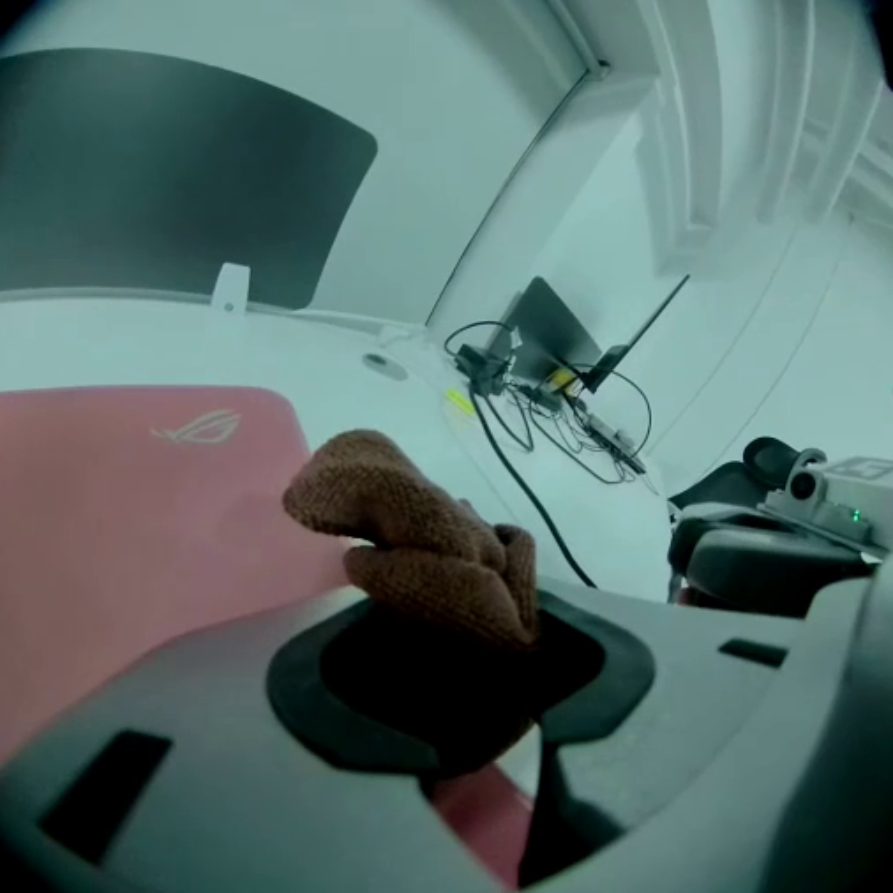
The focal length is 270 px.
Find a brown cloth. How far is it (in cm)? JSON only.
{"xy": [449, 569], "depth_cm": 6.4}
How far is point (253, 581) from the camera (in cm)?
9.4
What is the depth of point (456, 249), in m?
0.643
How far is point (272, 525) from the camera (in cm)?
11.9
